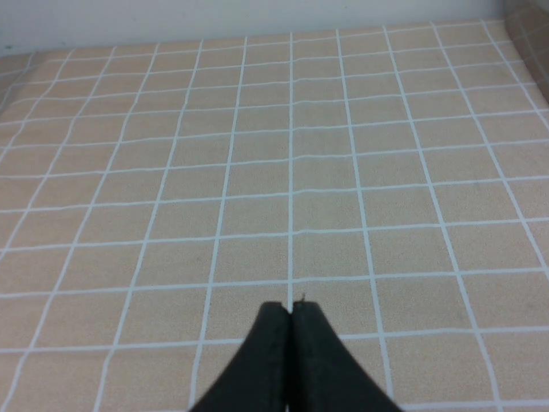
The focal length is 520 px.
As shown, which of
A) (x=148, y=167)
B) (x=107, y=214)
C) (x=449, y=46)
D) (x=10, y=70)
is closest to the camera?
(x=107, y=214)

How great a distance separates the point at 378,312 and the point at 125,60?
1.313 ft

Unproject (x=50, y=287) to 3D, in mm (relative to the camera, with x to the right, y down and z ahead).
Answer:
(-139, 51, 323)

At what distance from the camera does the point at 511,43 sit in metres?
0.484

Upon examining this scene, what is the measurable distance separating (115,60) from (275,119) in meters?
0.219

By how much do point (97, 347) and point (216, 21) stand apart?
15.49 inches

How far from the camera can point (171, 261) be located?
0.328m

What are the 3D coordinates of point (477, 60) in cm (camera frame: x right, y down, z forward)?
(18.4, -13.2, 46.8)

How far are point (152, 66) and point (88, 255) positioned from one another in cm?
25.9

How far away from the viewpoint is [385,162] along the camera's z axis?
1.236ft

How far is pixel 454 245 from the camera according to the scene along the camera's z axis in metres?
0.311

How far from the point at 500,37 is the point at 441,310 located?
1.092 ft

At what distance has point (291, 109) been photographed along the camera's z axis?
443mm

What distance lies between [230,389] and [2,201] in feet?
1.221

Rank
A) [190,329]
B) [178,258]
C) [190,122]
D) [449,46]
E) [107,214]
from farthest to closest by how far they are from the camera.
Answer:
[449,46] > [190,122] > [107,214] > [178,258] > [190,329]

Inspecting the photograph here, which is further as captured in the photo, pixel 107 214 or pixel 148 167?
pixel 148 167

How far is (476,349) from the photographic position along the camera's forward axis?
10.18 inches

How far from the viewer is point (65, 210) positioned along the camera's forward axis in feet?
1.236

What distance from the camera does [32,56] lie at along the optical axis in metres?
0.581

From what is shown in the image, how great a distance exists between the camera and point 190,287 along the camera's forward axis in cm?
31.0

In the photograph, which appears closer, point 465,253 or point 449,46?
point 465,253

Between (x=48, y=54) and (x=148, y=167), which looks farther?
(x=48, y=54)

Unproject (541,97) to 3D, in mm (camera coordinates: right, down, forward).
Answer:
(214, -87, 415)
